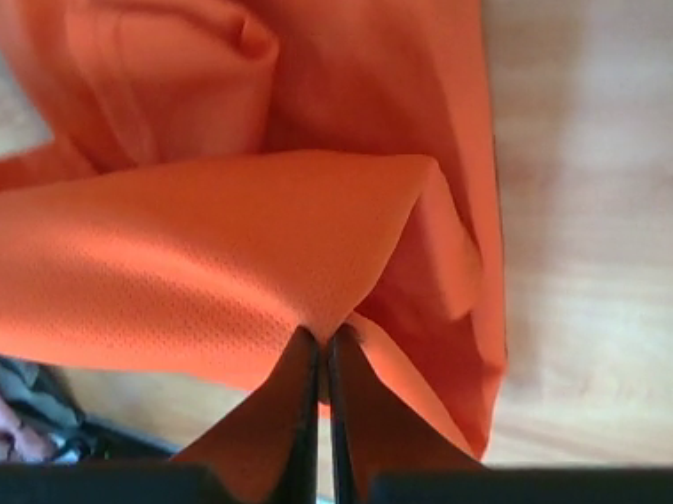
- Looking at this photo, is the orange garment at (304, 52) or the surface at (354, 378) farther from where the picture was taken? Answer in a sentence.
- The orange garment at (304, 52) sits farther back.
- Which is further into the scene, the surface at (102, 71) or the surface at (18, 210)? Answer in a sentence.
- The surface at (102, 71) is more distant.
- Where along the depth axis is the surface at (386, 93), counting from the camera in cm? Tell me briefly.
- Maybe 20.4 cm.
- Camera-to-surface at (194, 251) range in cm? Answer in a sentence.
- The surface at (194, 251) sits about 16.1 cm away.
